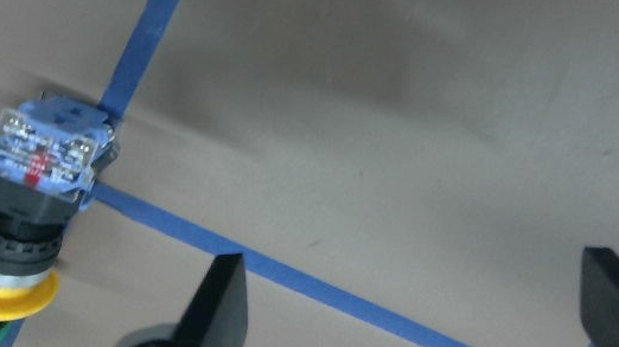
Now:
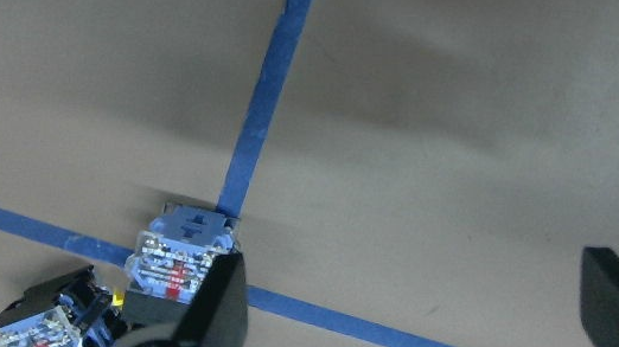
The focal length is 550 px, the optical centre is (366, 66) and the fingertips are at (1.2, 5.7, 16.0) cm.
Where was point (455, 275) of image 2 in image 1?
[342, 210]
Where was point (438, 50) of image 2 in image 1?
out of view
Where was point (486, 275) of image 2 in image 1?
[373, 214]
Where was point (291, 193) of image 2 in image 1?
[181, 101]
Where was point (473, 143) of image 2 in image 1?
[380, 75]
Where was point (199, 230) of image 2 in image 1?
[73, 120]
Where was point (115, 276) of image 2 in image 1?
out of view
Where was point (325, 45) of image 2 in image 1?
out of view
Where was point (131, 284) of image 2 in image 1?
out of view
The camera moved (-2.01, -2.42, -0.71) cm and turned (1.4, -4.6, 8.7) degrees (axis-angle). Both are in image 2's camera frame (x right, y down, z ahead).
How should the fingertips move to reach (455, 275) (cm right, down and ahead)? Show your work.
Match in image 1: (342, 210)
Lens distortion: small
With the camera's turn undone = (342, 210) rotated by (-1.4, 4.6, -8.7) degrees = (409, 223)
Disparity in y = 223 - 275 = -52 px
Pixels from centre = 223 - 66 = 157 px
Depth = (focal length × move down - pixels from centre × move ahead) / disparity = (550 × (-2.42) - 157 × (-0.71)) / (-52) = (-1331 - (-111.47)) / (-52) = -1219.53 / (-52) = 23.5 cm
Right of the camera = (x - centre x) × depth / focal length = (455 - 366) × 23.5 / 550 = 3.8 cm
Down from the camera = (y - centre y) × depth / focal length = (275 - 66) × 23.5 / 550 = 8.9 cm
From the fingertips = (right, down, depth) - fingertips = (3.8, 8.9, 23.5) - (1.2, 5.7, 16.0) = (2.6, 3.2, 7.5) cm
If I closed now, would that point be between the fingertips? no
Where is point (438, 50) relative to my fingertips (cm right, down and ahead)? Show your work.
Match in image 1: out of view, so can't triangulate
Depth ≈ 21.3 cm
Right of the camera = (x - centre x) × depth / focal length = (438 - 366) × 21.3 / 550 = 2.8 cm
Down from the camera = (y - centre y) × depth / focal length = (50 - 66) × 21.3 / 550 = -0.6 cm
From the fingertips = (right, down, depth) - fingertips = (2.8, -0.6, 21.3) - (1.2, 5.7, 16.0) = (1.6, -6.3, 5.3) cm
If I closed now, would that point be between the fingertips? no
